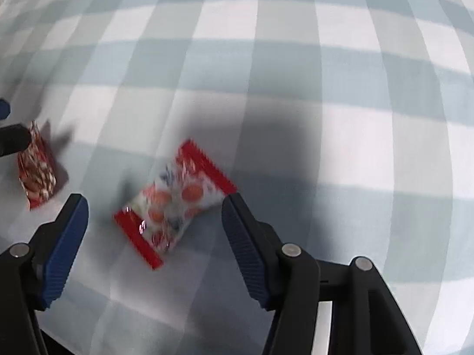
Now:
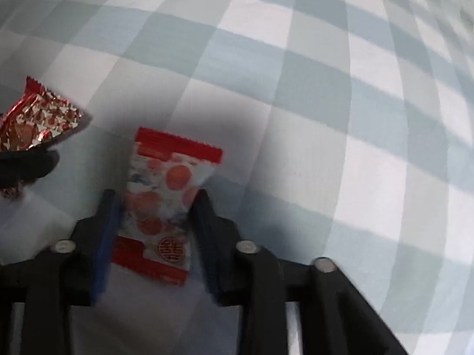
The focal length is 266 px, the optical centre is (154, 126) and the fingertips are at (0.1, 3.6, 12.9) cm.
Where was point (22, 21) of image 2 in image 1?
[36, 73]
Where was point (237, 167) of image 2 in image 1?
[223, 156]
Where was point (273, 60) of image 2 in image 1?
[244, 54]
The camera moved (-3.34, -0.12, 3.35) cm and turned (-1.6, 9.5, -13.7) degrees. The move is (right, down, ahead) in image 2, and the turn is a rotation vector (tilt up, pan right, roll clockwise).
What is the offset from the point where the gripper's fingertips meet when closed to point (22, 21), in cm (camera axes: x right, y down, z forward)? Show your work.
In image 1: (36, 73)
Lens distortion: too large to triangulate
Estimated depth ~ 23.6 cm
Right of the camera ~ -13.7 cm
Down from the camera ~ -11.0 cm
From the fingertips = (right, down, depth) - fingertips = (-13.7, -11.0, 23.6) - (0.1, 3.6, 12.9) = (-13.8, -14.6, 10.7) cm
Between the fingers? no
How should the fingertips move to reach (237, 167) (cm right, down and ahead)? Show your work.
In image 1: (223, 156)
Lens distortion: small
With the camera's turn undone = (223, 156) rotated by (1.6, -9.5, 13.7) degrees = (170, 158)
Disparity in x = 170 - 237 = -67 px
Pixels from centre = 170 - 154 = 16 px
Depth = (focal length * move right - pixels from centre * move ahead) / disparity = (266 * (-3.34) - 16 * 3.35) / (-67) = (-888.44 - 53.6) / (-67) = -942.04 / (-67) = 14.1 cm
Right of the camera ~ 4.6 cm
Down from the camera ~ 2.3 cm
From the fingertips = (right, down, depth) - fingertips = (4.6, 2.3, 14.1) - (0.1, 3.6, 12.9) = (4.5, -1.3, 1.2) cm
Between the fingers? maybe
